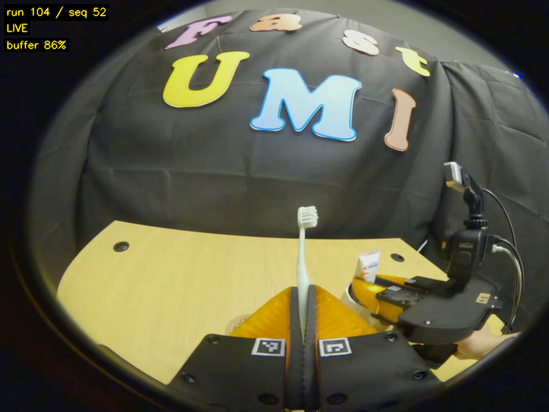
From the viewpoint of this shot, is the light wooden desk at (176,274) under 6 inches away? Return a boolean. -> False
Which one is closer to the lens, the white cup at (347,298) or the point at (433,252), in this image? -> The white cup at (347,298)
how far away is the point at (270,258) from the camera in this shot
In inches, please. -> ~20.2 inches
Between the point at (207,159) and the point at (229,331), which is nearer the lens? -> The point at (229,331)
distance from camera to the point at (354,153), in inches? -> ~26.0 inches
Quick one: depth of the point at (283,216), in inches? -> ~29.2 inches
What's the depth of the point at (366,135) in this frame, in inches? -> ~24.5 inches
